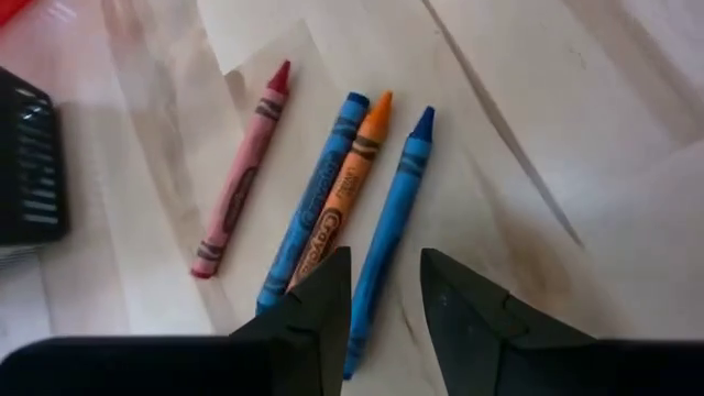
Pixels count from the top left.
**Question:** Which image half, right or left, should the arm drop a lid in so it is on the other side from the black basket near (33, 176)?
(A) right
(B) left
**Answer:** A

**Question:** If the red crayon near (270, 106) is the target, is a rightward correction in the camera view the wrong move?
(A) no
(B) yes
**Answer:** B

